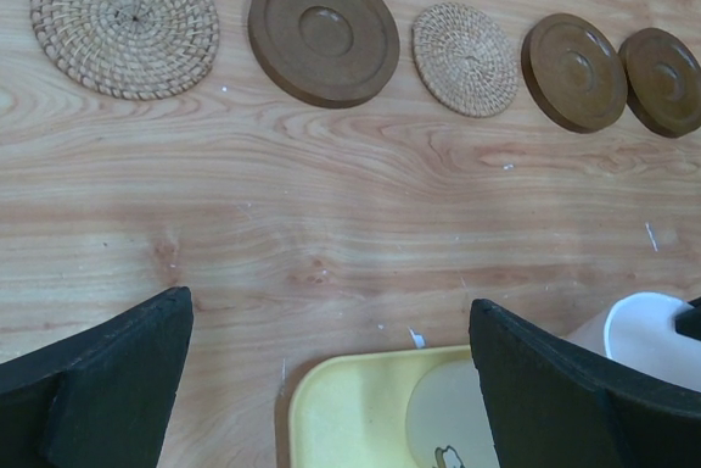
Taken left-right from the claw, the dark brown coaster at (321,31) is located 1 cm left.
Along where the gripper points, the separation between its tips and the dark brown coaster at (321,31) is 25 cm.
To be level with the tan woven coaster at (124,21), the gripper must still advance 21 cm.
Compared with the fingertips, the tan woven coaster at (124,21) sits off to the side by 13 cm left.
